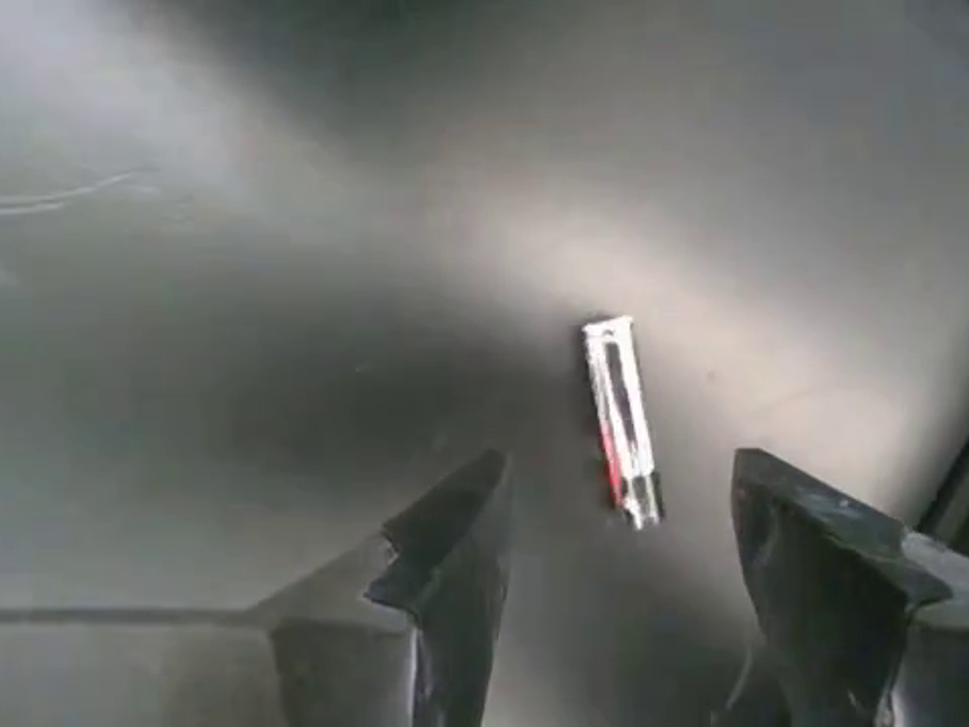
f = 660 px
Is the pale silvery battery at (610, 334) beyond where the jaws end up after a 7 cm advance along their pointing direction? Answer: No
